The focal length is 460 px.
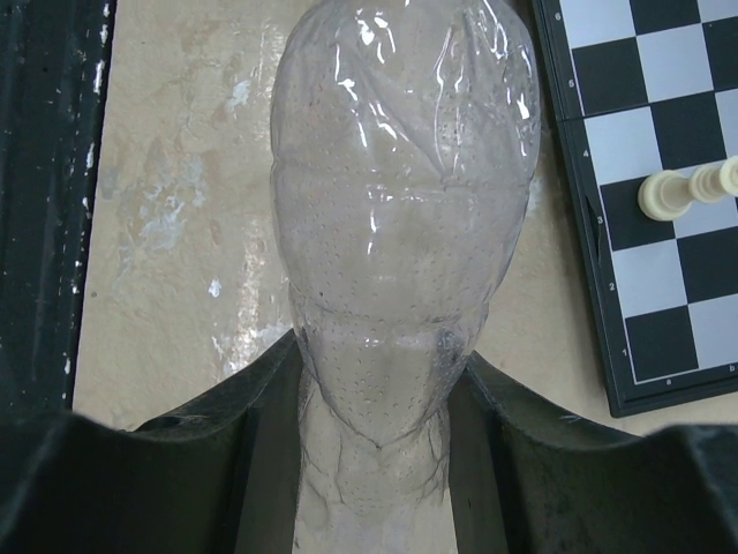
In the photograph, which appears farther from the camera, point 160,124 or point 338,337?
point 160,124

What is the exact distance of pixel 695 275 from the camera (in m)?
0.24

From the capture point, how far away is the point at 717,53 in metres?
0.23

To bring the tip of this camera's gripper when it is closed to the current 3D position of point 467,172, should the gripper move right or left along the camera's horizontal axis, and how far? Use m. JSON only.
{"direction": "right", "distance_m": 0.017}

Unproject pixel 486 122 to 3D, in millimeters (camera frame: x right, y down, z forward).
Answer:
(18, -28, 78)

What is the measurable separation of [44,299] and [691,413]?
14.46 inches

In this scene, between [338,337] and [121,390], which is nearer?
[338,337]

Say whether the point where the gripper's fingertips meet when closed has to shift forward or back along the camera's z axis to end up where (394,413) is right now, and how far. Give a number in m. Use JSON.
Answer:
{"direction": "back", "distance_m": 0.060}

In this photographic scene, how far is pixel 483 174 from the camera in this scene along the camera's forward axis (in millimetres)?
79

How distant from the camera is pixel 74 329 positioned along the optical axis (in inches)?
9.69

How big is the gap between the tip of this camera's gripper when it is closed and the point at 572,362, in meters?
0.16

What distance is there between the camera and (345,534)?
0.11 m

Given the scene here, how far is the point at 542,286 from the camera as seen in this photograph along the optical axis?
0.26m

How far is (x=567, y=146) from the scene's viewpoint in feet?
0.77

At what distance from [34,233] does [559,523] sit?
285 mm

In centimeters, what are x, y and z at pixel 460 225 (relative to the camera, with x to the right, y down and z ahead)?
(1.4, -1.0, 8.0)

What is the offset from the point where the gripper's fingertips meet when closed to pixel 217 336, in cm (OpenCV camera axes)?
(-8.8, 1.1, 10.1)

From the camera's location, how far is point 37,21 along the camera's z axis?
24.0 cm

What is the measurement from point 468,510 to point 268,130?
218 mm

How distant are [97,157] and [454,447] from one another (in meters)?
0.24

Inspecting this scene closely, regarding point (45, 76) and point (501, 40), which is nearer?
point (501, 40)

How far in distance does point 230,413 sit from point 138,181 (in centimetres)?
21.4

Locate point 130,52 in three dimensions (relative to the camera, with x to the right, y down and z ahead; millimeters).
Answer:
(-136, -127, 246)

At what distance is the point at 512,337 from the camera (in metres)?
0.26
